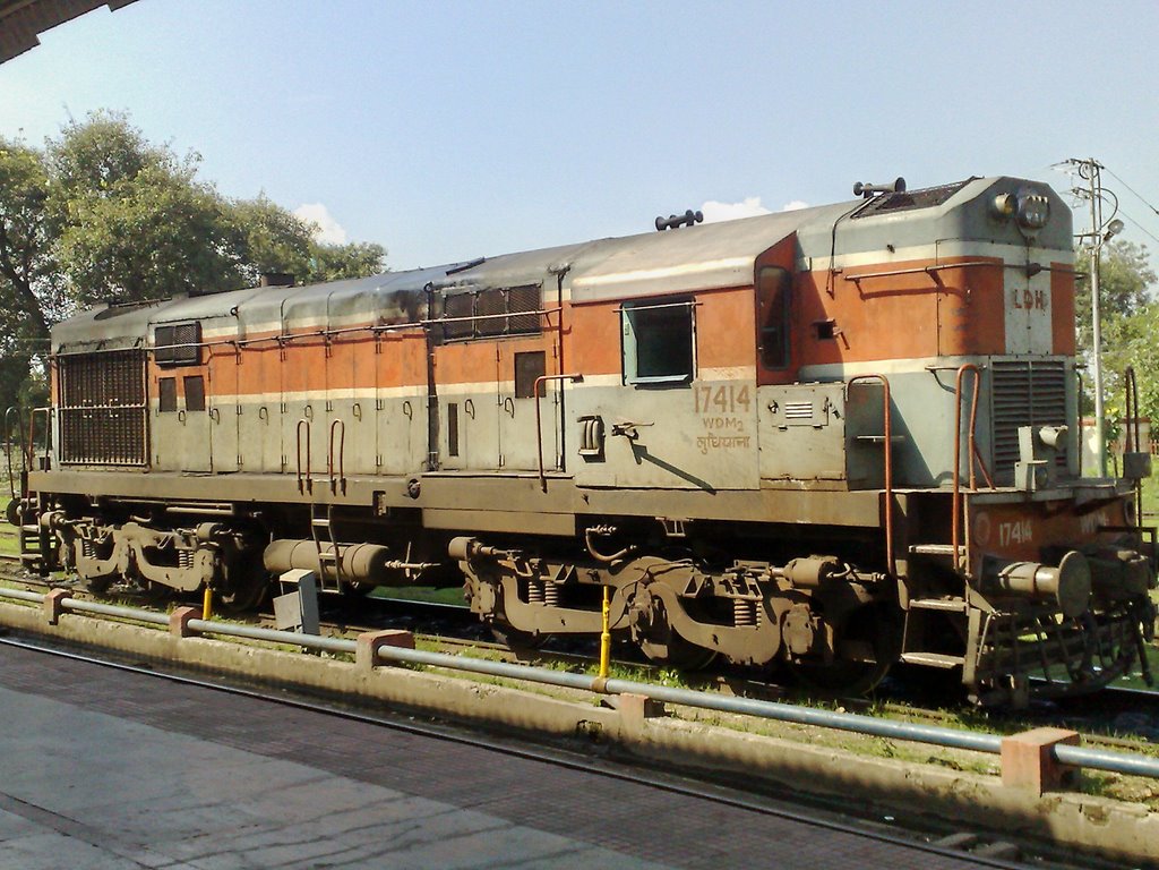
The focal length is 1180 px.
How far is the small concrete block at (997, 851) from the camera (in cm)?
605.5
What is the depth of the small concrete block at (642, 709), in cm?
817.2
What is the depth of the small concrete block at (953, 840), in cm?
625.4
